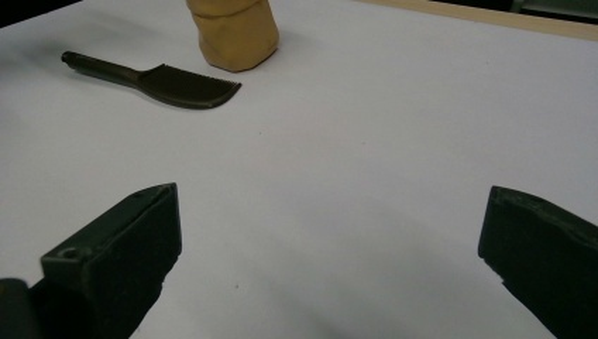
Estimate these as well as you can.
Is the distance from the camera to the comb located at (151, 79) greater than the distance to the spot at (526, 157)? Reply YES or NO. YES
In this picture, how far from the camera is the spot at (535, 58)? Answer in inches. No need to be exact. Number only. 11
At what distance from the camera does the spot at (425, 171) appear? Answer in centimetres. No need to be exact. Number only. 21
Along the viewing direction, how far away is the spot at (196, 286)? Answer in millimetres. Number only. 169
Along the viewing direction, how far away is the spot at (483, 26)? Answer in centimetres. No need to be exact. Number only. 34
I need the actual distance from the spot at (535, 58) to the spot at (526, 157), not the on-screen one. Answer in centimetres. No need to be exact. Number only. 14
